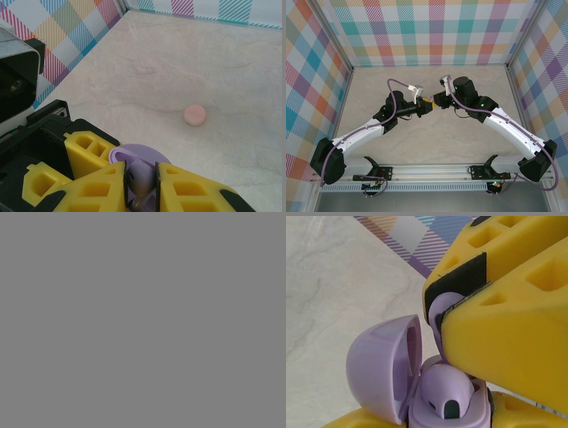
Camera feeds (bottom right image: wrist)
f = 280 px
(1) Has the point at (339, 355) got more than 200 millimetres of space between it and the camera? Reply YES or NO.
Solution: YES.
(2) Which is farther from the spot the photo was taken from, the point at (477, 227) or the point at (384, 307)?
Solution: The point at (384, 307).
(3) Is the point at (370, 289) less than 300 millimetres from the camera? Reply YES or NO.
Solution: NO.
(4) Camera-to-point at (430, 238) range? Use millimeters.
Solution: 722 millimetres.
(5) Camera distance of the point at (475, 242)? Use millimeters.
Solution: 95 millimetres.
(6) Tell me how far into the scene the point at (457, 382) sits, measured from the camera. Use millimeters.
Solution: 68 millimetres.
